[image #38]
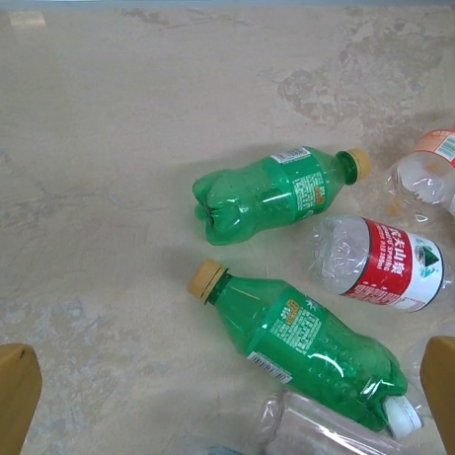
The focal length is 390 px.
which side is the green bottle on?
right
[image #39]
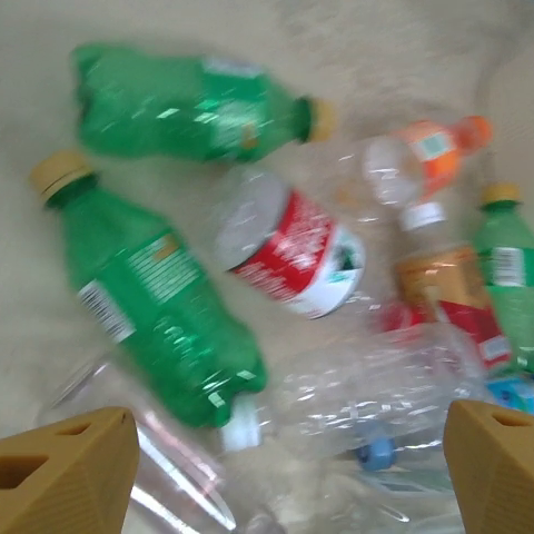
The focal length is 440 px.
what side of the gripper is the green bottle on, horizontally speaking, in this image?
left
